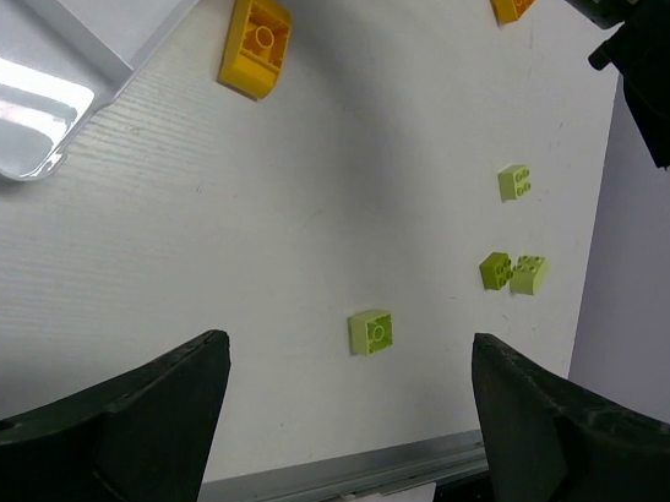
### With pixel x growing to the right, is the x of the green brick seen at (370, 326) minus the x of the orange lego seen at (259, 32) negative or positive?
positive

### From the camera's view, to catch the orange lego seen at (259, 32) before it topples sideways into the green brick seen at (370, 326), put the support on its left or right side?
right

